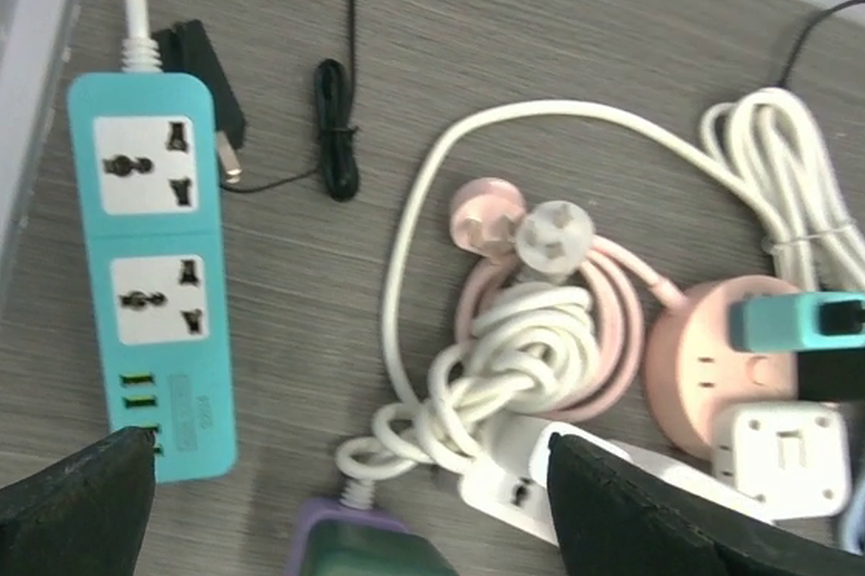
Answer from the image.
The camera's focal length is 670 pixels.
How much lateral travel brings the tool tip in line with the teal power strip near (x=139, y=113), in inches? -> 2.9 in to the left
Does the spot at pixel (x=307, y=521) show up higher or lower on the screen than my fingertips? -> lower
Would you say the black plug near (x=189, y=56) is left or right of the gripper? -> left
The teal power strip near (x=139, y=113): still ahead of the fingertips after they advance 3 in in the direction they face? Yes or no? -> yes
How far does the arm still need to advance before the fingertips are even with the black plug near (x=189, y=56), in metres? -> 0.194 m
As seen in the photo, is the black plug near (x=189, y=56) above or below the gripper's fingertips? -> above
